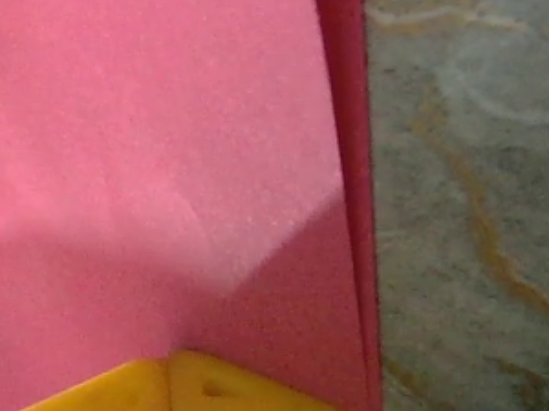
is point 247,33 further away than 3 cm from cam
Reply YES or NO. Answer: YES
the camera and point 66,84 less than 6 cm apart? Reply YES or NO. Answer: NO
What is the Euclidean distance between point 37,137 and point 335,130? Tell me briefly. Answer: Somewhere around 5.1 cm.
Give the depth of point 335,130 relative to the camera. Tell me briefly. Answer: Estimated at 6.5 cm.
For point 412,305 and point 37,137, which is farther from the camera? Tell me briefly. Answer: Point 37,137.
